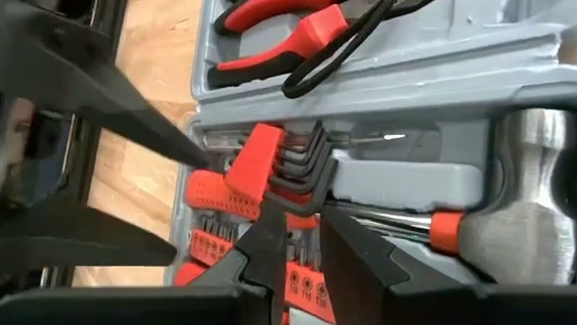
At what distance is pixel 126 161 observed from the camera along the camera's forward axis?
35.4 centimetres

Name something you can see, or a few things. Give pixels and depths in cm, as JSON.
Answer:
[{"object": "hammer", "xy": [531, 225], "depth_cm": 8.6}]

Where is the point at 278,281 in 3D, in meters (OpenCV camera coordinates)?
(-0.002, 0.026, 0.071)

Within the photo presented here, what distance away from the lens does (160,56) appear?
32.8 cm

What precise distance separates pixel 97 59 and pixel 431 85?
0.133 meters

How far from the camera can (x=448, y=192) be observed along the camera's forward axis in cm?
10.6

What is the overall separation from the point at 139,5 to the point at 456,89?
1.330ft

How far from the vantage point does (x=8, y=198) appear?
0.138 metres

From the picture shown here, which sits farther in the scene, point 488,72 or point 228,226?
point 228,226

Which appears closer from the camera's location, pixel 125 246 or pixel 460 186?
pixel 460 186

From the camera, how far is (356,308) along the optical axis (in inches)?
2.95

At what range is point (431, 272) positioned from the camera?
0.066 metres

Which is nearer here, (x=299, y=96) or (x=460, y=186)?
(x=460, y=186)

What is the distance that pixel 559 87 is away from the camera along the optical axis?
0.276 ft

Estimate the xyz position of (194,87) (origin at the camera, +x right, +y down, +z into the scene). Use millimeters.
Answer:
(-57, -46, 201)

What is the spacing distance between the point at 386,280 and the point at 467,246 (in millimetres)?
48

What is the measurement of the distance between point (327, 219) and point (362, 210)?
0.121 ft

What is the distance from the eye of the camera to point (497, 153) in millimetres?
98
